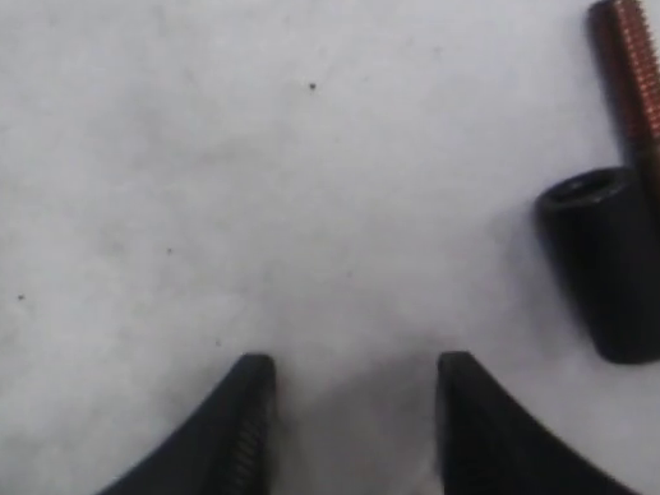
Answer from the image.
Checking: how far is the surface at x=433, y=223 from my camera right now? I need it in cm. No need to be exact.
12 centimetres
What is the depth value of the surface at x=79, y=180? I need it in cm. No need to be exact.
11 centimetres
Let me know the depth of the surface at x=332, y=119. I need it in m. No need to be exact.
0.11 metres
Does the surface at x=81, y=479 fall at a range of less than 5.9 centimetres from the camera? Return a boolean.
false
